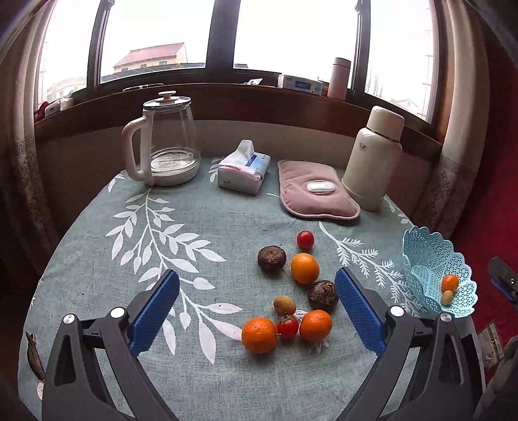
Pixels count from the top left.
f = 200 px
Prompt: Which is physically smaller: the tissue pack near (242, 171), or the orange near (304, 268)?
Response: orange

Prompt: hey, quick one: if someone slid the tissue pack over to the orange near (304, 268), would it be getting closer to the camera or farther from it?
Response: closer

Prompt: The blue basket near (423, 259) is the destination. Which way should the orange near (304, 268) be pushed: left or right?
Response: right

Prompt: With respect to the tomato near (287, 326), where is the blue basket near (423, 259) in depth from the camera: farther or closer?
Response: farther

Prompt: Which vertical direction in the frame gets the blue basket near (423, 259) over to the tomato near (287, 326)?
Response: down

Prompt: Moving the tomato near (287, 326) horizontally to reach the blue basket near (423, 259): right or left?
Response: right

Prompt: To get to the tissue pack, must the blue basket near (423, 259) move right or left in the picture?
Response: left

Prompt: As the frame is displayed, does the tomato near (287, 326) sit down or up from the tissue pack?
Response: down

